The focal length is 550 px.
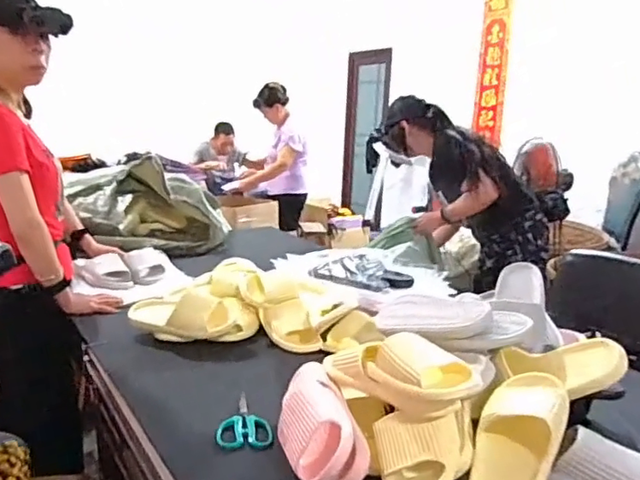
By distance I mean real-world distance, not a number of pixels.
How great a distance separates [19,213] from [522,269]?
1.10 metres

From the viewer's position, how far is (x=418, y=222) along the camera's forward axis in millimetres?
2185

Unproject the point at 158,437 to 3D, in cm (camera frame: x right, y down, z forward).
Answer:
(-24.0, 29.5, 79.3)

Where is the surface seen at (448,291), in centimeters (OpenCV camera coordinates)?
(36.5, 15.0, 159.0)

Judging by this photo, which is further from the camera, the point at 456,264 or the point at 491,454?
the point at 456,264

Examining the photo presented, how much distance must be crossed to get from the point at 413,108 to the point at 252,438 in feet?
5.75

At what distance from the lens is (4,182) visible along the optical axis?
1174 mm

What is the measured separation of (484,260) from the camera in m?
2.22

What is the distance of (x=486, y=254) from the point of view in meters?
2.23

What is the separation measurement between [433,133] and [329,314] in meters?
1.25

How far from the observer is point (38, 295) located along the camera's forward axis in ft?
4.37

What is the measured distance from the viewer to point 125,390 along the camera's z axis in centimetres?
94.8

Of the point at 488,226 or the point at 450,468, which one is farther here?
the point at 488,226

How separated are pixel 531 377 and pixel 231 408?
467 mm

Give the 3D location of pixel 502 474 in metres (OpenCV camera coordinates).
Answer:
(0.225, 0.290, 0.673)

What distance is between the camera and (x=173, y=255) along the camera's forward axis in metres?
1.86

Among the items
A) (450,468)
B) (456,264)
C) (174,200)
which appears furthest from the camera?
(456,264)

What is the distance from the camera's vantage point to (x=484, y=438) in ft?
2.37

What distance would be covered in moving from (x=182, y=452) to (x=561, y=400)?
1.715 ft

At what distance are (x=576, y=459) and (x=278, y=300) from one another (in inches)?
27.63

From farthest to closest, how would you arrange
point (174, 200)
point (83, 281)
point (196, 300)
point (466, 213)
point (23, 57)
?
point (466, 213) → point (174, 200) → point (83, 281) → point (23, 57) → point (196, 300)

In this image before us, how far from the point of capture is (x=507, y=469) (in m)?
0.68

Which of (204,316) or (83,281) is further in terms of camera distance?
(83,281)
